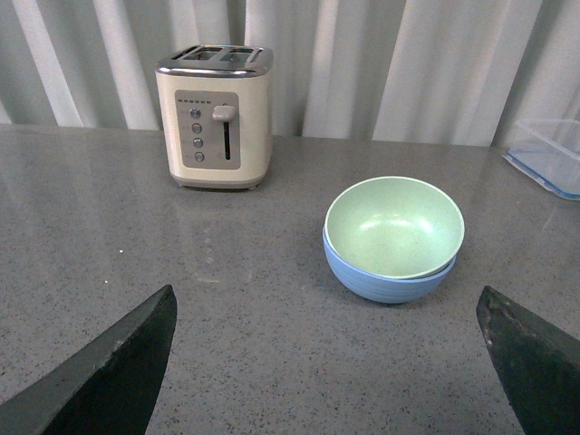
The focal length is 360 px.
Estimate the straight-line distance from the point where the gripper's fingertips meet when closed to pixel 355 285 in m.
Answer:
0.253

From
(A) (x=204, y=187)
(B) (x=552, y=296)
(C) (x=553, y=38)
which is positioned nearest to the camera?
(B) (x=552, y=296)

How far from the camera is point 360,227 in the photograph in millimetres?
413

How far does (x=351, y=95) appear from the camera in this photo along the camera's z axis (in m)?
0.727

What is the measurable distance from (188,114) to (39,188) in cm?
28.0

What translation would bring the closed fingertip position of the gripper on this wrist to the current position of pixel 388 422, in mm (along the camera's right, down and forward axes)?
(62, 123, 158)

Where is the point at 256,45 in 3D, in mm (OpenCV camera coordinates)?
(-63, -328, 667)

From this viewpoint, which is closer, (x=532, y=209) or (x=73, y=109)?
(x=532, y=209)

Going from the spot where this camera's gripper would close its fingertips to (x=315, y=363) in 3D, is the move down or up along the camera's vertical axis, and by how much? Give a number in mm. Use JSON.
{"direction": "down", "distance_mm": 96}

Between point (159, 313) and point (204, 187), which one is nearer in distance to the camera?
point (159, 313)

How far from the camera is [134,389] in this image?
7.8 centimetres

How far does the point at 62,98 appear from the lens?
742 mm

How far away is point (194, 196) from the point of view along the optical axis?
544mm

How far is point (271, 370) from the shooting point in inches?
11.53

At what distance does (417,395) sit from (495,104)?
67.4 cm

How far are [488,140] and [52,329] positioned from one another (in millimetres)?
845

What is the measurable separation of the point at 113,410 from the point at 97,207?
50.2 cm

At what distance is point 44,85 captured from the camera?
734 mm

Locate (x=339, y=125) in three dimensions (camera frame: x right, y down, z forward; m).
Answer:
(0.105, -0.206, 0.766)

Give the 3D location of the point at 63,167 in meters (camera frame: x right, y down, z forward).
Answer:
(-0.391, -0.096, 0.621)

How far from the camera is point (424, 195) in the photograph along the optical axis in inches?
15.30

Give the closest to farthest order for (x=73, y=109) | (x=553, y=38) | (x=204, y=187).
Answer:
(x=204, y=187), (x=553, y=38), (x=73, y=109)

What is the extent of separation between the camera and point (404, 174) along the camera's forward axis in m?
0.645

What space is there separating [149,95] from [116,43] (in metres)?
0.107

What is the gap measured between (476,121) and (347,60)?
1.017 feet

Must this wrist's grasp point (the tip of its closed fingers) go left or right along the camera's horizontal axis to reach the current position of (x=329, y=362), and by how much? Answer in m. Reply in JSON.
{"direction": "right", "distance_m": 0.024}

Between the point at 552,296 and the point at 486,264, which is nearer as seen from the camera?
the point at 552,296
